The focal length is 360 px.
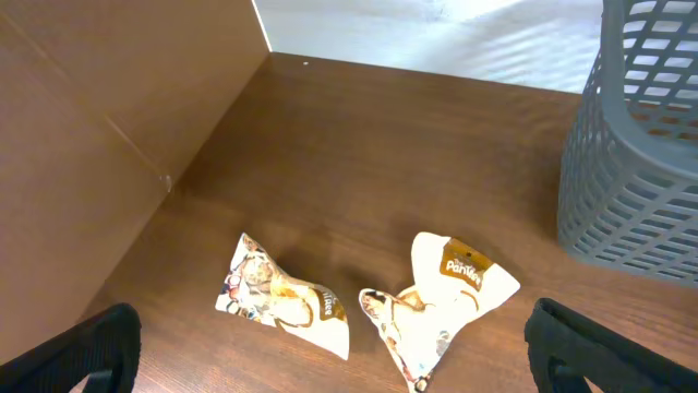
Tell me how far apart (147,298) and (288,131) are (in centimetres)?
39.0

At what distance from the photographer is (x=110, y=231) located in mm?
587

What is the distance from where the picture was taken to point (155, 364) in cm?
51.3

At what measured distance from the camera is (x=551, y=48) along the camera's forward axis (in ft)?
2.019

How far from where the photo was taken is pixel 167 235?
62.9 centimetres

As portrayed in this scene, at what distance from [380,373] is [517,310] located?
0.675 ft

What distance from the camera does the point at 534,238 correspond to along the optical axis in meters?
0.531

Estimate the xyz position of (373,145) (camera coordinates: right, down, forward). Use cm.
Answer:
(4.3, -9.7, 66.8)

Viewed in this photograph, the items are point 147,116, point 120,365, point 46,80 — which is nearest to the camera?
point 120,365

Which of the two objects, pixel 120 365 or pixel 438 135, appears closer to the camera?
pixel 120 365

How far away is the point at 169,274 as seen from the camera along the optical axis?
586mm

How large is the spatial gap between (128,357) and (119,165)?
584mm

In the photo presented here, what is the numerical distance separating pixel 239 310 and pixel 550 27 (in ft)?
2.228

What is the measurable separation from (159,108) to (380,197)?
0.415 meters

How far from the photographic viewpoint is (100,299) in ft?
1.903

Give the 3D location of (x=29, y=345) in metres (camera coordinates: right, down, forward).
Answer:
(-0.467, 0.215, 0.511)

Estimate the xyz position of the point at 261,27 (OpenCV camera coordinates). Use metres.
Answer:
(-0.207, -0.393, 0.816)

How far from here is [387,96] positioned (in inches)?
28.77

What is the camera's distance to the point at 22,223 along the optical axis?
1.524ft

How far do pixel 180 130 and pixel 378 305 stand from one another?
498mm

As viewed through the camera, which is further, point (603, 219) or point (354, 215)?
point (354, 215)

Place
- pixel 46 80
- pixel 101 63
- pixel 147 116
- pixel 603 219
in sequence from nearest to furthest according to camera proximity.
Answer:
pixel 603 219 → pixel 46 80 → pixel 101 63 → pixel 147 116

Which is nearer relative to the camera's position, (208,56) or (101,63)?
(101,63)
